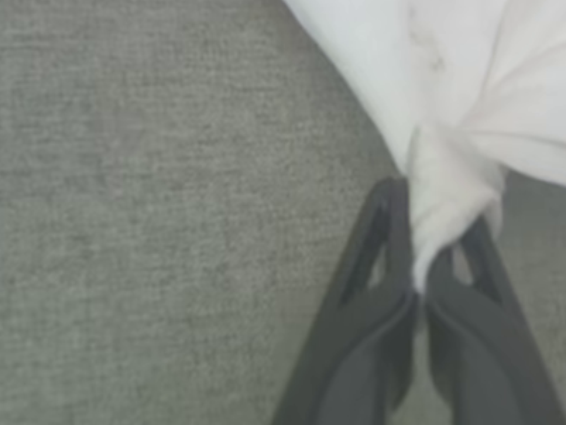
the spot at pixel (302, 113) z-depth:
6.1 in.
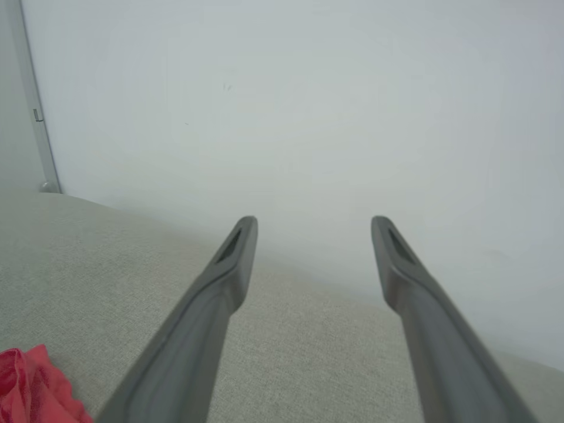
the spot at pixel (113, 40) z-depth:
26.7 in.
